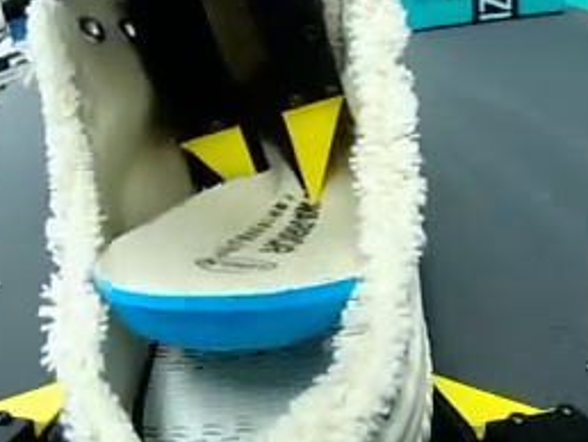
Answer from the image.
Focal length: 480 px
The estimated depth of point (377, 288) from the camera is 0.072 m.
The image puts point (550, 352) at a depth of 0.114 m.
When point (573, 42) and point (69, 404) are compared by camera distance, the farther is point (573, 42).
